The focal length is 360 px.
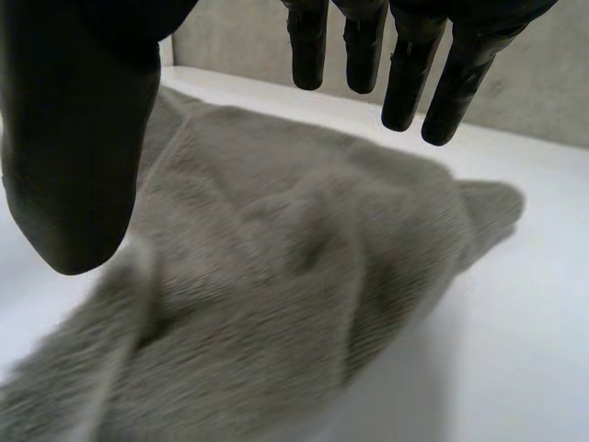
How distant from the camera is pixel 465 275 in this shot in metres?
0.299

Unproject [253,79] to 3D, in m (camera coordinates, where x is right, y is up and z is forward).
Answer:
(-0.092, 0.336, 0.880)

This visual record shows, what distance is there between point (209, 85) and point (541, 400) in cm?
77.9

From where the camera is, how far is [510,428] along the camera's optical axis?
0.638ft

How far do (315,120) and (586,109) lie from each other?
17.25 inches

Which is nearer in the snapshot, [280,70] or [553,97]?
[553,97]

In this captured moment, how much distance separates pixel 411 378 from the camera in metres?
0.219

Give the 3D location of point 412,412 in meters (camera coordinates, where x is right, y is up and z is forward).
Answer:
(0.068, -0.109, 0.202)

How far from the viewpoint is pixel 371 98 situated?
0.753 meters

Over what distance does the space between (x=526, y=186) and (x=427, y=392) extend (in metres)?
0.344

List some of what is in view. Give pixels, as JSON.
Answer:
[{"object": "towel", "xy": [294, 277]}]

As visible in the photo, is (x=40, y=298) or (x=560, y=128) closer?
(x=40, y=298)

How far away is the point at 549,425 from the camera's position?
0.196 metres

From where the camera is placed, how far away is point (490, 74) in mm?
627

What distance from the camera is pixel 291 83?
832 millimetres

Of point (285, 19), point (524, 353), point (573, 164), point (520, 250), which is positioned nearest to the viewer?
point (524, 353)

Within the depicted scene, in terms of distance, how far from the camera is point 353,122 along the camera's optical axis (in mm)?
636

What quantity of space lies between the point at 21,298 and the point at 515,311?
360mm
